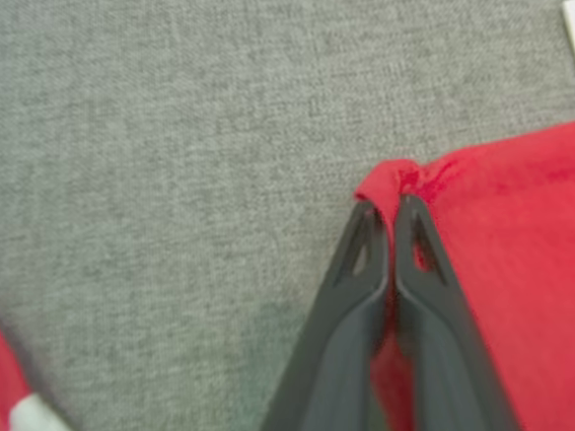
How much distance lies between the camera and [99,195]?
4.25 inches

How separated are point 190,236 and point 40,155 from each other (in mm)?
38

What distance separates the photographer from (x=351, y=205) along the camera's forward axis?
3.85 inches

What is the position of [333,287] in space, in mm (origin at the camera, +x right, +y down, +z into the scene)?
(7, 11, 79)

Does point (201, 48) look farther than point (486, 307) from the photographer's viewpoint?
Yes

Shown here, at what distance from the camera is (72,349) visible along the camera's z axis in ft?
0.33

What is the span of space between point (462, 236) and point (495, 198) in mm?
10

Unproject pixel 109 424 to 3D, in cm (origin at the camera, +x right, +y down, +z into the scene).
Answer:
(-3.1, 3.7, 9.6)

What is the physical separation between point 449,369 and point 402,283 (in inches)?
0.63

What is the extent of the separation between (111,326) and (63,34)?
0.222 feet

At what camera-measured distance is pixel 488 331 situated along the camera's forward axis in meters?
0.09

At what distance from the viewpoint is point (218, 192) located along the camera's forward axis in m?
0.10

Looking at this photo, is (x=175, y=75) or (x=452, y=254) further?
(x=175, y=75)

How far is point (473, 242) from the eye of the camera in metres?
0.09

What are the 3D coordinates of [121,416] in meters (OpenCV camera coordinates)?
(-0.029, 0.036, 0.096)

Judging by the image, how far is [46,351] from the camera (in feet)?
0.33

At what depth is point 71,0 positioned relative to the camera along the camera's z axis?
12.2 cm

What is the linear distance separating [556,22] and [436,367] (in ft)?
0.27

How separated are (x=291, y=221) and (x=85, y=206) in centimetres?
4.2

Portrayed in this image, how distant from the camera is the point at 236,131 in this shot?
0.11 metres
